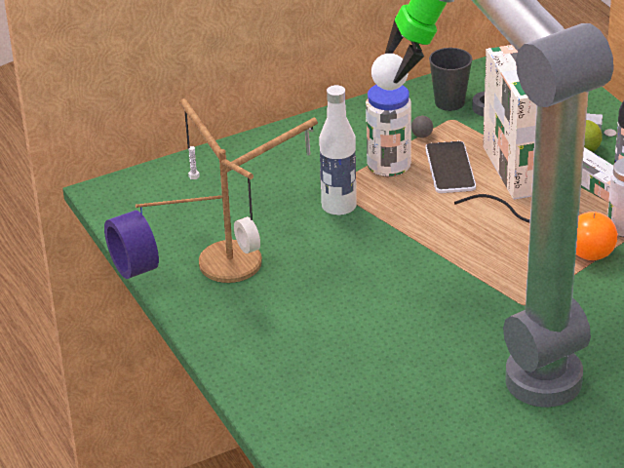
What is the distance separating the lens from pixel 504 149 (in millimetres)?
3048

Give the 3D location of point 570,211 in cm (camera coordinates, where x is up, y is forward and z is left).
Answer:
(3.1, 244.9, -35.5)

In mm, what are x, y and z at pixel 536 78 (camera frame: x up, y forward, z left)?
(202, 2320, -292)

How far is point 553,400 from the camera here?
2622 mm

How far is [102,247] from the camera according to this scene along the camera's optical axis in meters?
2.994

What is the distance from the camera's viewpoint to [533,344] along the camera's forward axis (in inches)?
101.01

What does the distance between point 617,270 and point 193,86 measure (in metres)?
0.893

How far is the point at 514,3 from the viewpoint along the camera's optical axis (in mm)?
2433

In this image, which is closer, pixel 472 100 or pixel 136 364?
pixel 472 100

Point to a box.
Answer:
(508, 122)

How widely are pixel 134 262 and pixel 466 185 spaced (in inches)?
25.13

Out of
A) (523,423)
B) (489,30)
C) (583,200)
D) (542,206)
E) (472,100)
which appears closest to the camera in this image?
(542,206)

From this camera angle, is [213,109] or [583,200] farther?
[213,109]

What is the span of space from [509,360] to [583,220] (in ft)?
1.077

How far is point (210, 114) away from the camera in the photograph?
11.027 feet

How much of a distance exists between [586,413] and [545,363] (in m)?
0.107

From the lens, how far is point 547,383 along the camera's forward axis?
103.32 inches

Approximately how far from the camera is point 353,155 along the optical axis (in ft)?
9.758
